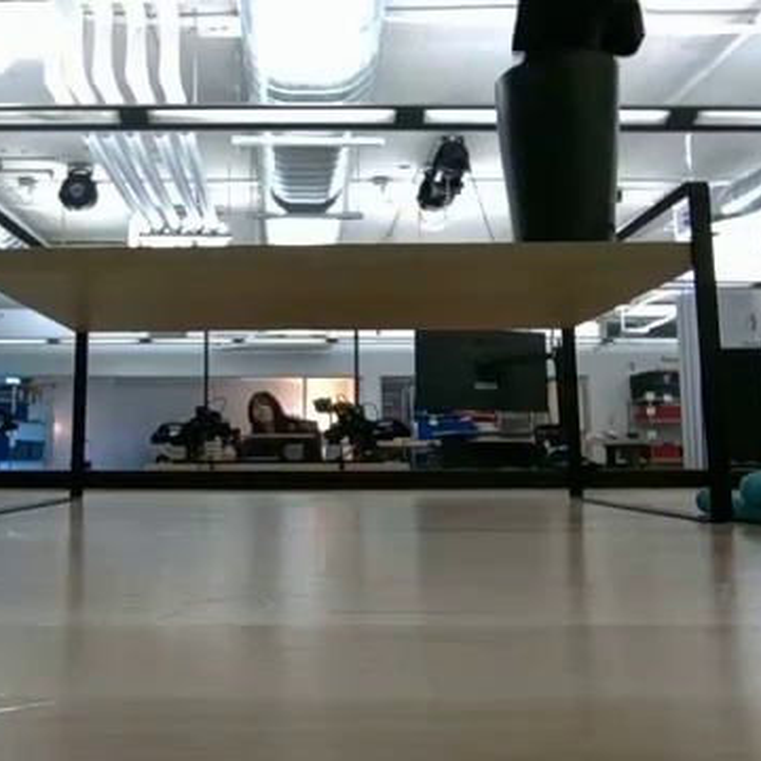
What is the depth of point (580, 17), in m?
0.45
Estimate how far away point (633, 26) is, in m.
0.49
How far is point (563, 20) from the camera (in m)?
0.45
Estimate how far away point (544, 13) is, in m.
0.43
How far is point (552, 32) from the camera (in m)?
0.45
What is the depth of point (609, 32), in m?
0.52
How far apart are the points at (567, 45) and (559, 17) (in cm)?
9.0
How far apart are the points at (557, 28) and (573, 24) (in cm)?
1.1
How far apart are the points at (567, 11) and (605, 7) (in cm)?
2.7
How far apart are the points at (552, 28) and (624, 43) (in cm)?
9.3
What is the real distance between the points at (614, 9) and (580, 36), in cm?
6.8
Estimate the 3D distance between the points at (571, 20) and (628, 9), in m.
0.07
